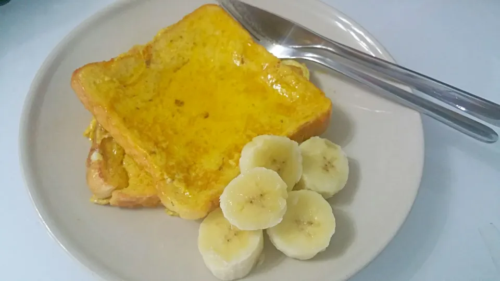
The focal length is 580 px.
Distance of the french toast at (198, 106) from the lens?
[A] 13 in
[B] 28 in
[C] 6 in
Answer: A
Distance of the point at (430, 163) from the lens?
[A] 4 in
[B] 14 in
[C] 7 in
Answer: B
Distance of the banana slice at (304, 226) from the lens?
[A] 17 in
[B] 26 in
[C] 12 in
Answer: C
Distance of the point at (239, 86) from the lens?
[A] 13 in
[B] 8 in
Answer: A
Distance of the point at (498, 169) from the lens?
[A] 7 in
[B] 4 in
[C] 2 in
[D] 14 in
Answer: D
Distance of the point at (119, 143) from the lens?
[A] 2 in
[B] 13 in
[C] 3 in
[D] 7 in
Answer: B
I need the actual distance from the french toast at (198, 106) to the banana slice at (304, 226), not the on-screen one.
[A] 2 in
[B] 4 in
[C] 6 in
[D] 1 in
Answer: B
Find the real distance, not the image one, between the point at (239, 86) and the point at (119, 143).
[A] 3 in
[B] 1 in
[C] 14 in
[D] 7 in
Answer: A
